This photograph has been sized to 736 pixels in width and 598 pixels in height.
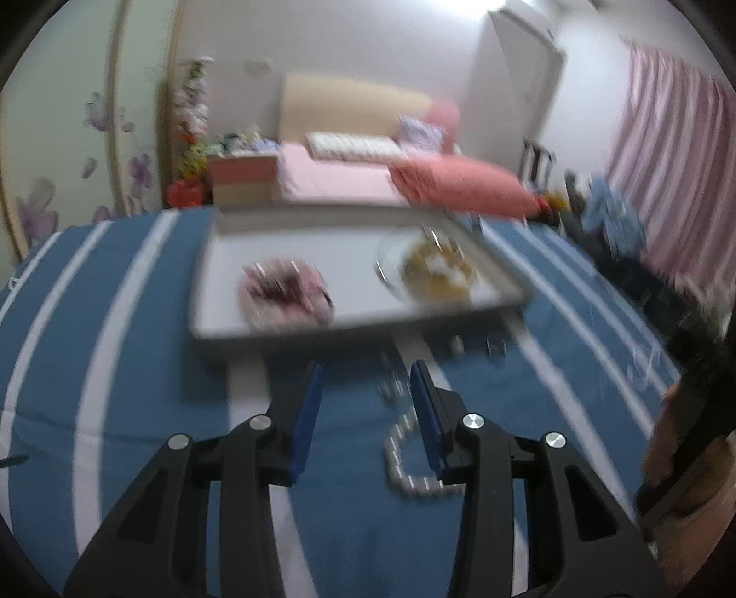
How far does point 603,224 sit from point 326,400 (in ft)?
6.90

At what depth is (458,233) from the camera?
1.266 ft

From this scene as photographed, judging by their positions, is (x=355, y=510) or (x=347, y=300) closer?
(x=355, y=510)

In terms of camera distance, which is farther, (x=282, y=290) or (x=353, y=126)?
(x=353, y=126)

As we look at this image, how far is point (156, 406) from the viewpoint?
0.14 metres

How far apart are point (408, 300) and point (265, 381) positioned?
0.16m

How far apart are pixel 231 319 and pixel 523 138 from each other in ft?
10.88

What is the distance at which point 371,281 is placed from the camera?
28.9 centimetres

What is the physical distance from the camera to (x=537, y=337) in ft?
0.89

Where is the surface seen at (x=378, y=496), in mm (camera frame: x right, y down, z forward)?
(6, 116, 137)

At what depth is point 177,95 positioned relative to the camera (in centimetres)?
117.2

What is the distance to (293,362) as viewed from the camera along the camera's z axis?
199 millimetres

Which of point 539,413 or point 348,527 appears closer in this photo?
point 348,527

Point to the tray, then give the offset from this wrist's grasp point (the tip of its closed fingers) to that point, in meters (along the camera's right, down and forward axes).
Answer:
(207, 322), offset (-0.129, -0.016, 0.071)

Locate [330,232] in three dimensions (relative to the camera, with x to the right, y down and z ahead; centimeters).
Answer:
(-4.8, -8.5, 34.9)

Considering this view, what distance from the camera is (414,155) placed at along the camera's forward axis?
181.1 cm

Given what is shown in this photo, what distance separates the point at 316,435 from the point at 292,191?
1.24m

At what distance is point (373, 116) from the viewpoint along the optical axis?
185.0cm

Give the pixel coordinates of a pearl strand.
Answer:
[395, 464]
